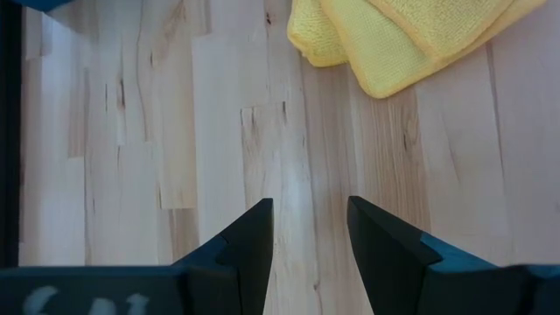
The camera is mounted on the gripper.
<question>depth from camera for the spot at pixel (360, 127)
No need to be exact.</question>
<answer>approx. 8 inches</answer>
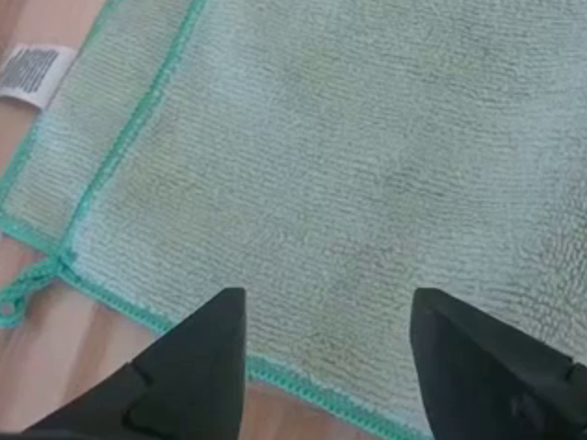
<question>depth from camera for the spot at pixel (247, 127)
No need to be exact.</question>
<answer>approx. 8 inches</answer>
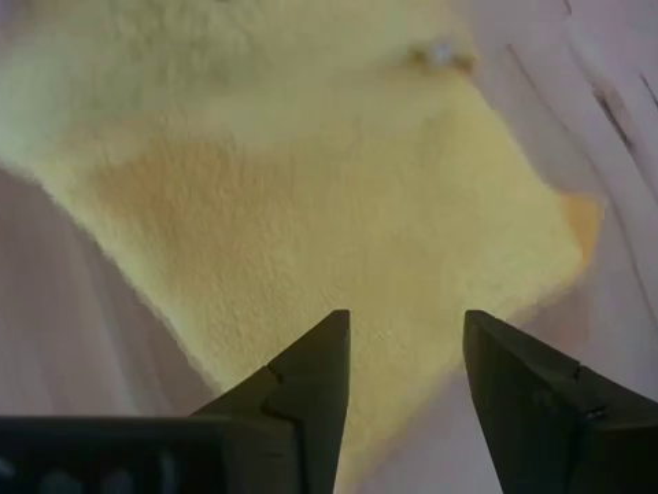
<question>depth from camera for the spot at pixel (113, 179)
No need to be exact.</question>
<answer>approx. 7 inches</answer>
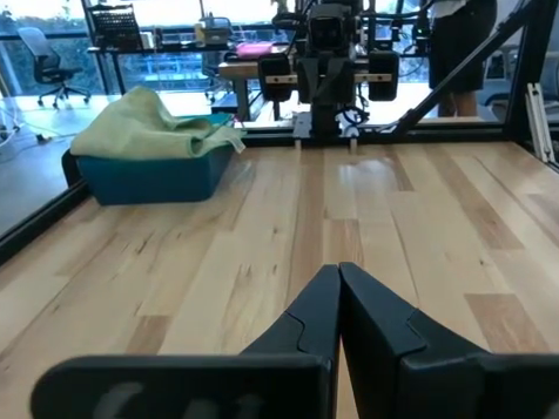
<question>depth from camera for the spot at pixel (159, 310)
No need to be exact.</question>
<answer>approx. 14 inches</answer>
